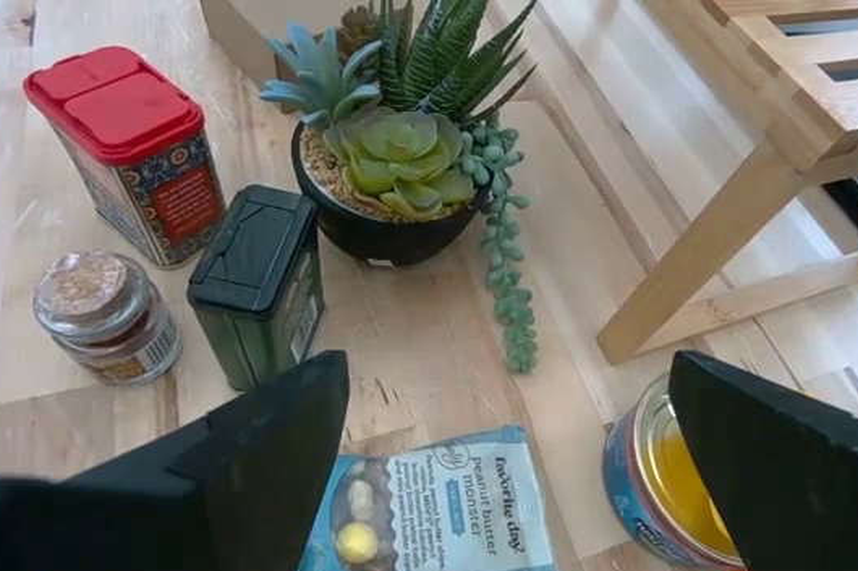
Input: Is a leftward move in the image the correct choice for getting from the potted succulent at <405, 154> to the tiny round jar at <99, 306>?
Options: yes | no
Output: yes
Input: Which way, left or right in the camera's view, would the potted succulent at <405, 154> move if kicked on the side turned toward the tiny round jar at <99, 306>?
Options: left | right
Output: right
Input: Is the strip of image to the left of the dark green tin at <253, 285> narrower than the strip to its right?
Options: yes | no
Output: yes
